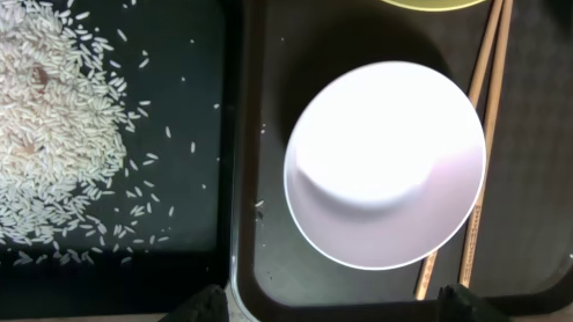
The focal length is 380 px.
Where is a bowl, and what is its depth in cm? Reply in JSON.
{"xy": [386, 159], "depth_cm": 25.5}
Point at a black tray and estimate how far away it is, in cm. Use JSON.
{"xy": [323, 30], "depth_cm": 22.7}
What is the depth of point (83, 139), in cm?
21.0
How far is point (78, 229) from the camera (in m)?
0.22
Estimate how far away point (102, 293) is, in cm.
21.6
